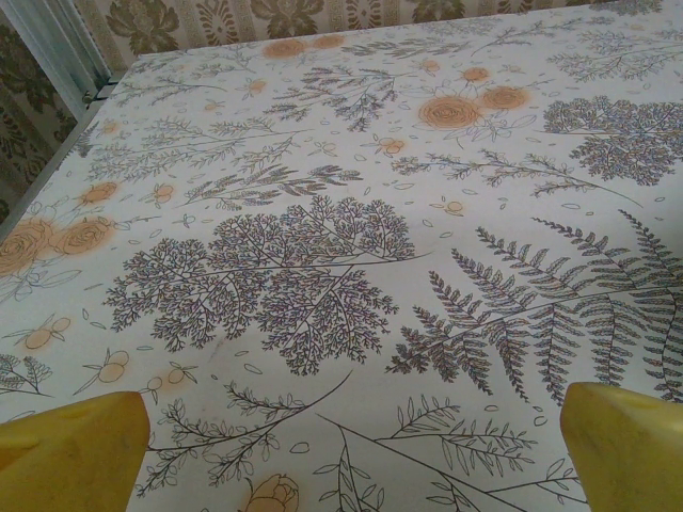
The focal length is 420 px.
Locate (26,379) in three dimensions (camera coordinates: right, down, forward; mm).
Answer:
(-142, 55, 183)

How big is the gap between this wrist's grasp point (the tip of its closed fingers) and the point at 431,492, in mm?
69

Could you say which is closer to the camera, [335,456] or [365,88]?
[335,456]

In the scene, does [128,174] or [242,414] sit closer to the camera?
[242,414]

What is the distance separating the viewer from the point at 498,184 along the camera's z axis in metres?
0.231

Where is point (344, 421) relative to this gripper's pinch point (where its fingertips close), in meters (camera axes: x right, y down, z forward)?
(-0.002, 0.028, 0.063)

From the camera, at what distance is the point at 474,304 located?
18.3cm

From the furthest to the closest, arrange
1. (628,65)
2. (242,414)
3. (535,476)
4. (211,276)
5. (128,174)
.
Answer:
(628,65), (128,174), (211,276), (242,414), (535,476)

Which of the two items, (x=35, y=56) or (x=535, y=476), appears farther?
(x=35, y=56)

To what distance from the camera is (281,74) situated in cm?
34.7

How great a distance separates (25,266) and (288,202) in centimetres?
15.2

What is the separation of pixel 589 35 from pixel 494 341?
301 millimetres

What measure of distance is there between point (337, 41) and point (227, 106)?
129 millimetres

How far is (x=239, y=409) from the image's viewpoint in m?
0.164

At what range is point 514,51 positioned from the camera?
0.329m

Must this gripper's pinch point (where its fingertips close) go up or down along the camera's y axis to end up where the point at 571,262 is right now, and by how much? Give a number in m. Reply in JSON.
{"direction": "up", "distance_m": 0.031}

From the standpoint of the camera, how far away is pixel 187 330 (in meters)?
0.191

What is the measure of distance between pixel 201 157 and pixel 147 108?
3.85 inches

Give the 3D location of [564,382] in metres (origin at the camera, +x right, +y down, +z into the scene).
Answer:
(0.083, 0.048, 0.157)

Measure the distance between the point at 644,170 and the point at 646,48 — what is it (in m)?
0.150

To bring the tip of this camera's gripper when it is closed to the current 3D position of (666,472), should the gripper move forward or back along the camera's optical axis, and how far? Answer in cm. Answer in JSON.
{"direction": "back", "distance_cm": 2.9}

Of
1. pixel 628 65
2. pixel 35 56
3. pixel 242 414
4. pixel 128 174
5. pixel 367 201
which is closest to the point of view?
pixel 242 414

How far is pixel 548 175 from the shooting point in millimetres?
232

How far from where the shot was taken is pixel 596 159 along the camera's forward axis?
0.774 feet

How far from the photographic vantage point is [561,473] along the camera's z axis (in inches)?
5.42

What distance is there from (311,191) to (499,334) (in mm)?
132

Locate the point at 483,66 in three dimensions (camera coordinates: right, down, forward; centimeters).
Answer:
(10.7, -14.6, 31.8)
